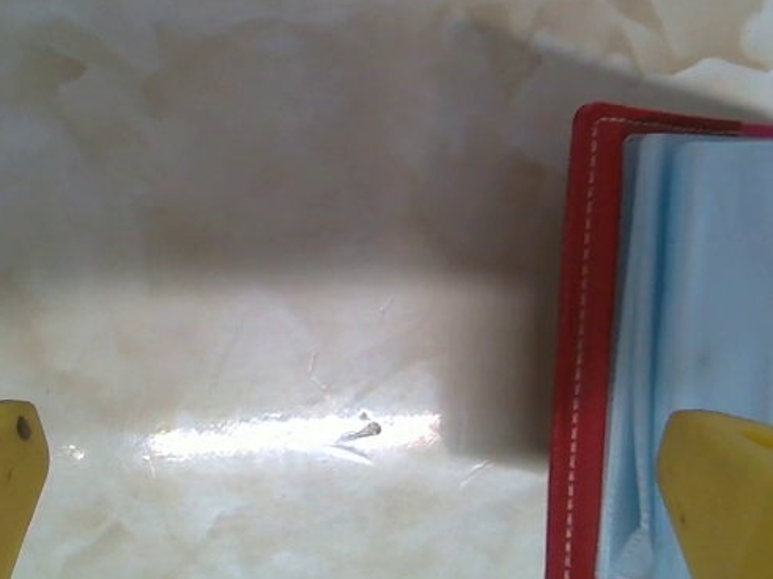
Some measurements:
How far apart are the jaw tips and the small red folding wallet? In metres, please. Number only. 0.084
